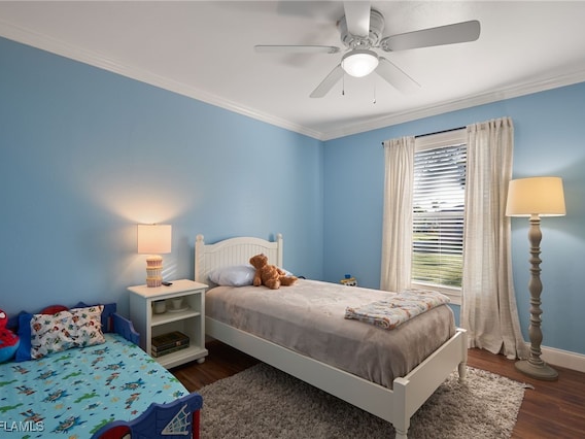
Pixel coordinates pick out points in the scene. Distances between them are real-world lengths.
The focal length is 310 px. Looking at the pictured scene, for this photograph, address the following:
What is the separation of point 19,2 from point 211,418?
2.98 meters

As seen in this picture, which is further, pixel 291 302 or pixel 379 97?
pixel 379 97

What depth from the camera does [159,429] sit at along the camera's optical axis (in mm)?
1355

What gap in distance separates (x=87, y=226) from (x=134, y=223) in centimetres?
37

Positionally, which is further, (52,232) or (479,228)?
(479,228)

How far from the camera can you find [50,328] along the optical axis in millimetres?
2221

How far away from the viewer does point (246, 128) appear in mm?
3807

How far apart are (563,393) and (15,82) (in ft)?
15.6

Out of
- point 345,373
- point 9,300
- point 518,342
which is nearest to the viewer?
point 345,373

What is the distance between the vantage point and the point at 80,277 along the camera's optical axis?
102 inches

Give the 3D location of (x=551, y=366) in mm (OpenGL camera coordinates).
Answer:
(2406, -1361, -2756)

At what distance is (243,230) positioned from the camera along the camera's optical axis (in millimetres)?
3785

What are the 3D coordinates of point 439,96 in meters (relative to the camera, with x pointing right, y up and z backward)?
(1.61, 1.35, -3.29)

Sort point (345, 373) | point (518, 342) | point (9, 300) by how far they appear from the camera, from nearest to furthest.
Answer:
point (345, 373) → point (9, 300) → point (518, 342)

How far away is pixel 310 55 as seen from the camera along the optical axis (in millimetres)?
2523

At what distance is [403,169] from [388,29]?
1.91 metres

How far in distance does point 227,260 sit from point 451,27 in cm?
291

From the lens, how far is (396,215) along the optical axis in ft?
12.5

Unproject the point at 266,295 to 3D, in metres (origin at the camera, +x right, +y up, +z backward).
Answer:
(-0.23, -0.68, -2.77)

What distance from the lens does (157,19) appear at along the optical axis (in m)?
2.15

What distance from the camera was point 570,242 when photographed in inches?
107

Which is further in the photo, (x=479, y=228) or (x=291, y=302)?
(x=479, y=228)

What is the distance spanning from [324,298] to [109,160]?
224 centimetres
